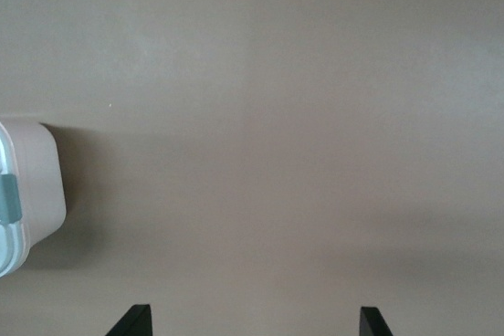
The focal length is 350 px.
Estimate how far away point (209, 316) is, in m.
0.660
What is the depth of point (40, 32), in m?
0.560
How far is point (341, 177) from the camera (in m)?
0.601
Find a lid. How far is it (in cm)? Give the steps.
Pixel: (8, 248)
Opposite edges: (7, 133), (7, 272)
Size in the image = 272 − 133 = 139 px
True size ≈ 19.2 cm
Depth = focal length × true size ÷ size in the image = 350 × 19.2 ÷ 139 = 48.3 cm
